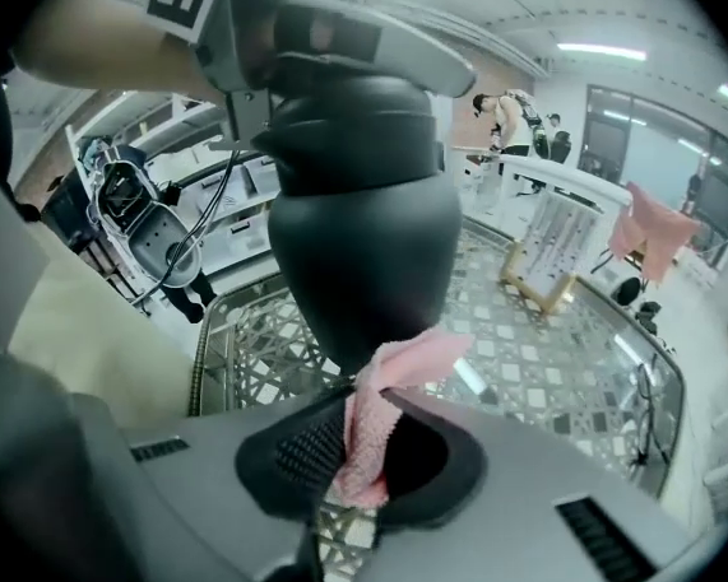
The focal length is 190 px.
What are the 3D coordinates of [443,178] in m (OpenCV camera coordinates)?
(0.043, -0.062, 0.092)

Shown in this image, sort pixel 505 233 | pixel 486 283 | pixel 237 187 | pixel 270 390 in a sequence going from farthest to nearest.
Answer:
pixel 237 187, pixel 505 233, pixel 486 283, pixel 270 390

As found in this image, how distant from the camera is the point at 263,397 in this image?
19.1 cm

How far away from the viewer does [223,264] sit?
154.7cm

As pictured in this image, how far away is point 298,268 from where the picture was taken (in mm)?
96

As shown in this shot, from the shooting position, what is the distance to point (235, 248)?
1.506 m

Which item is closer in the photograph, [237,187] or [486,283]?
[486,283]

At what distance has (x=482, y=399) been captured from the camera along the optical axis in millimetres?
163

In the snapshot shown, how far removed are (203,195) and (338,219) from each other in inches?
70.30

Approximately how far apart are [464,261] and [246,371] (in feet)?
1.289

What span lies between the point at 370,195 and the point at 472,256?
33.2 centimetres

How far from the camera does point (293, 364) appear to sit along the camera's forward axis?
0.729ft

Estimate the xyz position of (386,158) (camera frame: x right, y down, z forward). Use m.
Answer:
(0.010, -0.057, 0.072)

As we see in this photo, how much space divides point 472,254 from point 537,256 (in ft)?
0.438

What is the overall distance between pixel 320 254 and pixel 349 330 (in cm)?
5.5

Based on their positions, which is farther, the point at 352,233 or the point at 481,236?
the point at 481,236

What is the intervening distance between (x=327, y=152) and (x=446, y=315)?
0.791 feet

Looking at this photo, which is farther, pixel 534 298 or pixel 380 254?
pixel 534 298

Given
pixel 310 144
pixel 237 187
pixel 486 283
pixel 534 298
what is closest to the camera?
pixel 310 144

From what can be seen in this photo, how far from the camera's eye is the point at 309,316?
0.130 metres

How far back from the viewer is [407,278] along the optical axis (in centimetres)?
9.7

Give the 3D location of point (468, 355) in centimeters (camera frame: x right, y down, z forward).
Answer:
(12.2, 7.6, 20.2)

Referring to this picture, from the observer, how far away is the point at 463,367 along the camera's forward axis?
19.3 cm
